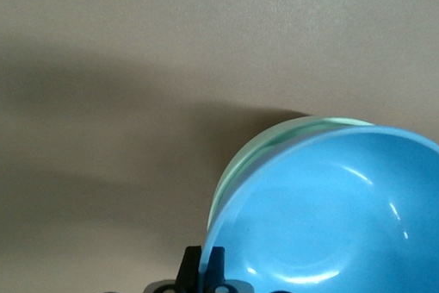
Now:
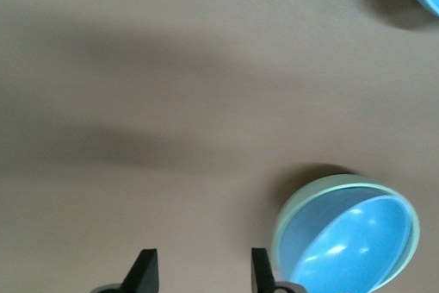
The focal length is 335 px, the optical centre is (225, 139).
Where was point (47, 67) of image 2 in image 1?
out of view
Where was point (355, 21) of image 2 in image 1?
out of view
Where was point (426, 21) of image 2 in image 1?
out of view
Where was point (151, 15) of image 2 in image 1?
out of view
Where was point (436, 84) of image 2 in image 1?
out of view
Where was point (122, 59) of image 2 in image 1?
out of view
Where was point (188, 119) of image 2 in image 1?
[71, 28]
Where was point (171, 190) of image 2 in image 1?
[50, 149]
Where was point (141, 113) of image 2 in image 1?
out of view
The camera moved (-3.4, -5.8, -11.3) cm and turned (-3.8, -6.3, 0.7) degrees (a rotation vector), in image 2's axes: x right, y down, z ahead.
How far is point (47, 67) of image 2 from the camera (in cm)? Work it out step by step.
Same point in image 1: out of view, so can't triangulate
Depth ≈ 28.5 cm
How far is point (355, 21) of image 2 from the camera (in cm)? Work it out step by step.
Same point in image 1: out of view, so can't triangulate
Depth ≈ 28.1 cm
